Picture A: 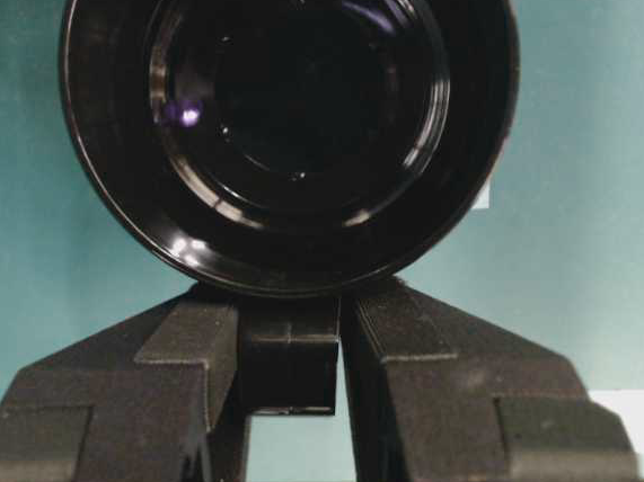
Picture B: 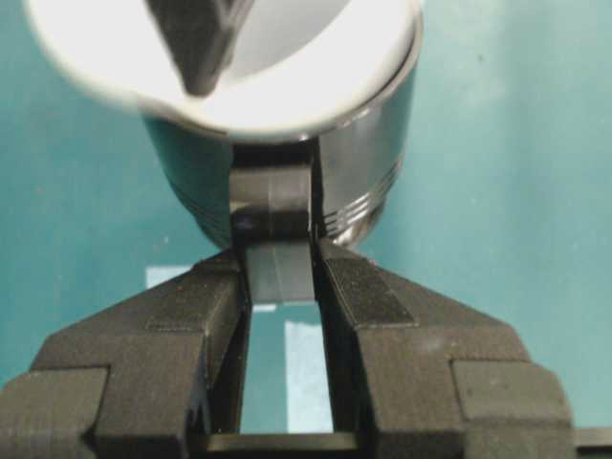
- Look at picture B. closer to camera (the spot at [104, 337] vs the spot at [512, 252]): the spot at [104, 337]
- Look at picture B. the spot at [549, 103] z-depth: 24.3 centimetres
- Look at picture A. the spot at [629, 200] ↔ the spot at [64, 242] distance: 14.6 centimetres
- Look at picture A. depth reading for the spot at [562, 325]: 18.8 centimetres
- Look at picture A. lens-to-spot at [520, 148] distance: 18.0 centimetres
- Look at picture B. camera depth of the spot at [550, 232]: 23.4 centimetres
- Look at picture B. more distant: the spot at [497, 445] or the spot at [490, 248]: the spot at [490, 248]
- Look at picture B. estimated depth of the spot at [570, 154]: 24.0 centimetres
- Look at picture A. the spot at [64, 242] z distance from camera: 18.8 centimetres
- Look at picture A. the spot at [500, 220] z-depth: 18.3 centimetres
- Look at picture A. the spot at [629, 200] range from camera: 18.2 centimetres
